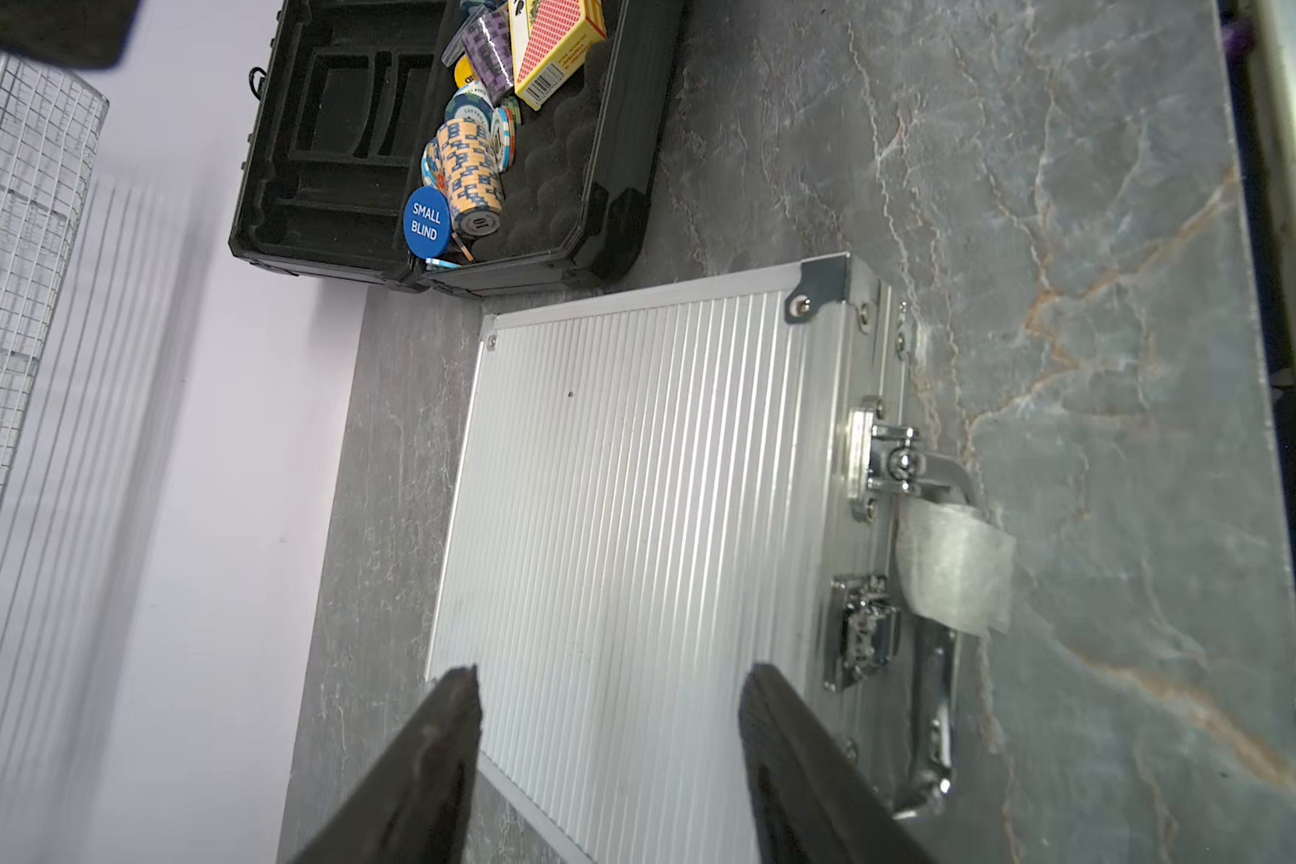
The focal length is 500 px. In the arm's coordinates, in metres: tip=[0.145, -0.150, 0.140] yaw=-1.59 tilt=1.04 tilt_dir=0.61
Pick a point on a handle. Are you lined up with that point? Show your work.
Handle: pixel (932, 713)
Going straight down, the gripper lands at: (790, 653)
Error right in the image ≈ 0.021 m
Error up in the image ≈ -0.021 m
Image right, in the arm's axes = (cos(yaw), sin(yaw)) = (cos(-1.59), sin(-1.59)) = (-0.019, -1.000)
Image up, in the arm's axes = (-sin(yaw), cos(yaw)) = (1.000, -0.019)
Move = error right × image right + error up × image up = 0.021 × (-0.019, -1.000) + (-0.021) × (1.000, -0.019) = (-0.021, -0.021) m
Goal = tip + move = (0.145, -0.150) + (-0.021, -0.021) = (0.124, -0.171) m
Distance to move = √((-0.021)² + (-0.021)²) = 0.030 m
Lined up (within 0.02 m)? 0.030 ≥ 0.02, so no
